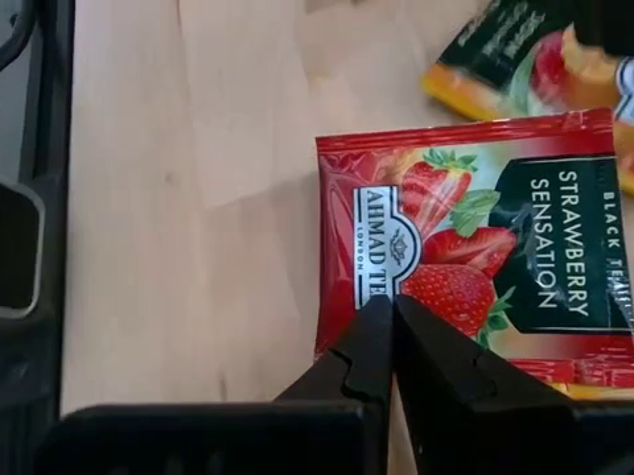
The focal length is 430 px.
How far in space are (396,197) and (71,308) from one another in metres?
0.093

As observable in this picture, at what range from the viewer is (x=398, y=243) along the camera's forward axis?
3.93 inches

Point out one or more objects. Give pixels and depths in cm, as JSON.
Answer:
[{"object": "red strawberry packet", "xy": [482, 257], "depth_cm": 9.3}]

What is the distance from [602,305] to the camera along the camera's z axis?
0.083 m

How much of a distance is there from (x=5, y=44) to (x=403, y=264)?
0.590 ft

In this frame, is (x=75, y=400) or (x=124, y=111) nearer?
(x=75, y=400)

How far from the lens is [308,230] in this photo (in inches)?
4.40

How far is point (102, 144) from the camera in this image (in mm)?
143

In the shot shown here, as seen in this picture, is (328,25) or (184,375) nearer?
(184,375)

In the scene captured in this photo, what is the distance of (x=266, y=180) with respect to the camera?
0.399 ft

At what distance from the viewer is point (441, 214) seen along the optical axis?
9.9 centimetres

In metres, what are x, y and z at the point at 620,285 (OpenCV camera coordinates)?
(0.064, 0.010, 0.083)

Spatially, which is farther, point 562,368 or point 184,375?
point 184,375

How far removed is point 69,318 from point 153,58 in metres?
0.089

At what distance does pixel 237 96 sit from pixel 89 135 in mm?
51

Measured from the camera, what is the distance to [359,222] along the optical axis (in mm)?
104

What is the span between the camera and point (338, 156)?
0.361ft

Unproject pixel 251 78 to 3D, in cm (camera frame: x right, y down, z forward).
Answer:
(-2.0, -5.0, 13.7)
